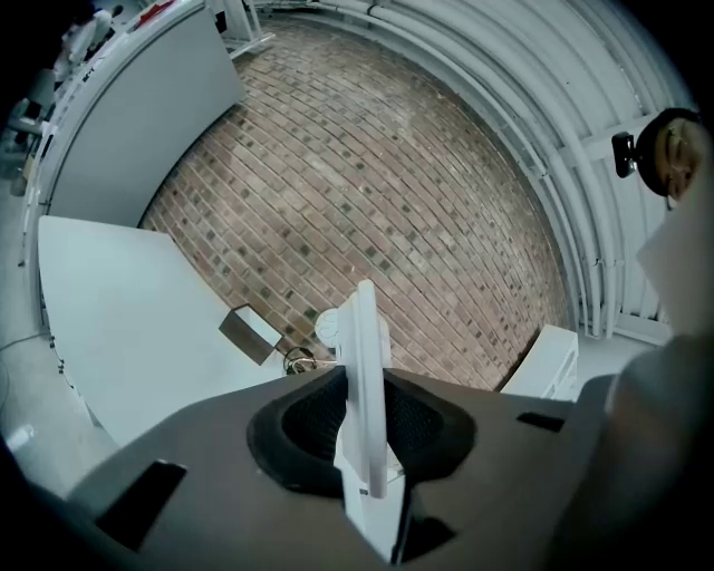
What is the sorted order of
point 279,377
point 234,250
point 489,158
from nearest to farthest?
point 279,377 < point 234,250 < point 489,158

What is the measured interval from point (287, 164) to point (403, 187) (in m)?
0.510

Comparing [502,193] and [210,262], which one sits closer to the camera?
[210,262]

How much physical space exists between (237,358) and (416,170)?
1040mm

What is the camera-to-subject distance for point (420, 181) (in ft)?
2.206

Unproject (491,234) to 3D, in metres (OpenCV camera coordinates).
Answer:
(0.719, -0.263, 0.750)

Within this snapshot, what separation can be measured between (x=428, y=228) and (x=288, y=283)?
0.649 metres

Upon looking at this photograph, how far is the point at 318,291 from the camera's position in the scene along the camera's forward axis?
664mm

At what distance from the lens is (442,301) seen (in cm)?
74.2

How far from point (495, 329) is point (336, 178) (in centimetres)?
116.5

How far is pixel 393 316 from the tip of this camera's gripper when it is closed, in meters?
0.630

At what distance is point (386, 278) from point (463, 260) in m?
0.407

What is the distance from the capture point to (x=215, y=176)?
0.549m

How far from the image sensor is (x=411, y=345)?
74.3cm

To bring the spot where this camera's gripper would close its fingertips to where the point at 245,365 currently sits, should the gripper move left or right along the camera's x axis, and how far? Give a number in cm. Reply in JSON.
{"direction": "left", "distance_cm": 37.9}

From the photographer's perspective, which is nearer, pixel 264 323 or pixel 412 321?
pixel 264 323

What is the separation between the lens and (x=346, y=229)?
2.150 ft

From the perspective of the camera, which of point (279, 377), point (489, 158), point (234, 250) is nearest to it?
point (279, 377)

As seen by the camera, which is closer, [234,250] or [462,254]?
[234,250]

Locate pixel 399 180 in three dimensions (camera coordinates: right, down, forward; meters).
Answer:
(0.184, -0.456, 0.661)

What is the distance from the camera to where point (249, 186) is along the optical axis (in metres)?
0.581

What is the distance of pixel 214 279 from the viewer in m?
0.596

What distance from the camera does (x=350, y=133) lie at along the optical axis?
610 millimetres

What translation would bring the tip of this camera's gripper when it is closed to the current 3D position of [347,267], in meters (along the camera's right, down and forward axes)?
(-0.051, -0.119, 0.560)

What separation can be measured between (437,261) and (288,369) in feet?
2.539

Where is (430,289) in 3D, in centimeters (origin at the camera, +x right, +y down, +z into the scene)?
(32.6, 2.8, 72.7)

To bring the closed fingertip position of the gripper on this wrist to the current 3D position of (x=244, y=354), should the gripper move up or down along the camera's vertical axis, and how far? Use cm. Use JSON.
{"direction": "down", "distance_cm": 19.4}
